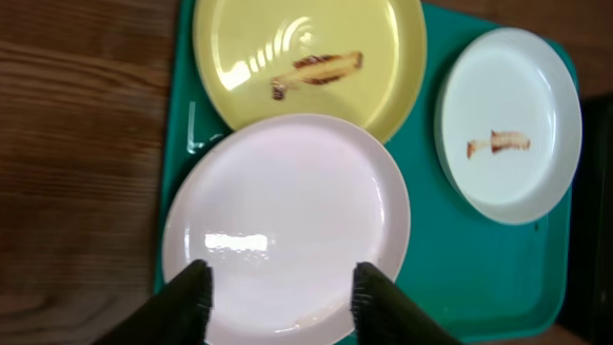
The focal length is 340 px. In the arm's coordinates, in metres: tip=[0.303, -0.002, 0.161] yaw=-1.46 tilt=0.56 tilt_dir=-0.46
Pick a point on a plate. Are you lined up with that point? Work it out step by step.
Plate: at (289, 211)
Where the gripper would land: (210, 206)
Error right in the picture ≈ 0.060 m
Error up in the picture ≈ -0.007 m
Picture right, in the arm's axes = (cos(yaw), sin(yaw)) = (cos(-1.46), sin(-1.46)) = (0.111, -0.994)
Picture up, in the arm's axes = (-sin(yaw), cos(yaw)) = (0.994, 0.111)
Move = error right × picture right + error up × picture up = 0.060 × (0.111, -0.994) + (-0.007) × (0.994, 0.111) = (0.000, -0.060) m
Target = tip + move = (0.303, -0.002) + (0.000, -0.060) = (0.303, -0.062) m
Distance to move = √(0.000² + (-0.060)²) = 0.060 m
Lined up (within 0.02 m)? 0.060 ≥ 0.02, so no
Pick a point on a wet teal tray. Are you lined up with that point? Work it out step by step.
Wet teal tray: at (483, 276)
Where the gripper would land: (210, 206)
Error right in the picture ≈ 0.272 m
Error up in the picture ≈ -0.084 m
Picture right, in the arm's axes = (cos(yaw), sin(yaw)) = (cos(-1.46), sin(-1.46)) = (0.111, -0.994)
Picture up, in the arm's axes = (-sin(yaw), cos(yaw)) = (0.994, 0.111)
Move = error right × picture right + error up × picture up = 0.272 × (0.111, -0.994) + (-0.084) × (0.994, 0.111) = (-0.053, -0.280) m
Target = tip + move = (0.303, -0.002) + (-0.053, -0.280) = (0.250, -0.282) m
Distance to move = √((-0.053)² + (-0.280)²) = 0.285 m
Lined up (within 0.02 m)? 0.285 ≥ 0.02, so no
